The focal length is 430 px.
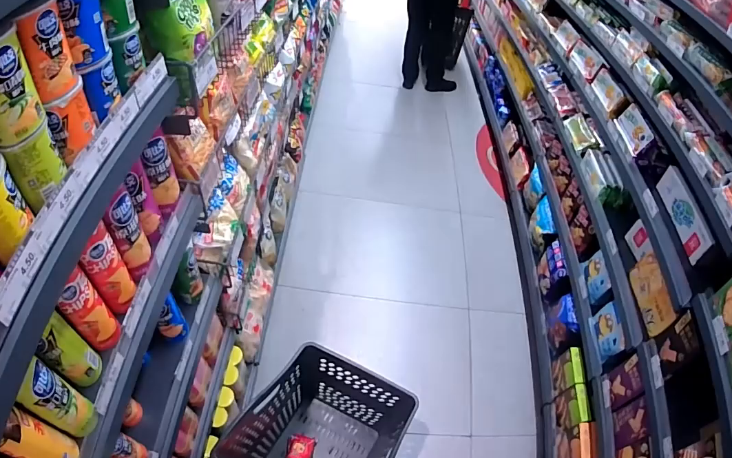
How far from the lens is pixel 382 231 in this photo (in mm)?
2029

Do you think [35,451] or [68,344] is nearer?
[35,451]

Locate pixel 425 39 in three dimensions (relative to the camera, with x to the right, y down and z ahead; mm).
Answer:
(458, -1346, 2810)

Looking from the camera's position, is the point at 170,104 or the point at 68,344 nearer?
the point at 68,344

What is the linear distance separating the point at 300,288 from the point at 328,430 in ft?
2.049

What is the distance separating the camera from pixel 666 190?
117.1 centimetres

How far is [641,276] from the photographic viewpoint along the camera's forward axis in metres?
1.237

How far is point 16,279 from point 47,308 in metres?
0.048

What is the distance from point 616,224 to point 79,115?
1727 millimetres

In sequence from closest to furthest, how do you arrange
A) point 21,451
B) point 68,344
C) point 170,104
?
point 21,451 < point 68,344 < point 170,104

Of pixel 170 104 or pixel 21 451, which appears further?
pixel 170 104

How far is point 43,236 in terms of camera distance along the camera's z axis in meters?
0.347

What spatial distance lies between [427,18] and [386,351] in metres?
2.232

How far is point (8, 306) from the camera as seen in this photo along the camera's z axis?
29.1 centimetres

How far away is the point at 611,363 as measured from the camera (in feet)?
4.140

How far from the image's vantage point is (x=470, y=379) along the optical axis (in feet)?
5.588

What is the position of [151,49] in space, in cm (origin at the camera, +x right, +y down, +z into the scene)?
(-37.8, -32.5, 64.1)

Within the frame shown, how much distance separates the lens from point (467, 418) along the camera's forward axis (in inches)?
62.18

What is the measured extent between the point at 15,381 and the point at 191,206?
1.702ft

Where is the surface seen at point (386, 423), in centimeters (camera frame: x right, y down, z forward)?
(8.3, 64.4, 130.1)

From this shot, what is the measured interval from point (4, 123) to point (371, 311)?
5.339 ft

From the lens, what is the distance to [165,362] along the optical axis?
827mm

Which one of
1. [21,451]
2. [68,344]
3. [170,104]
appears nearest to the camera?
[21,451]
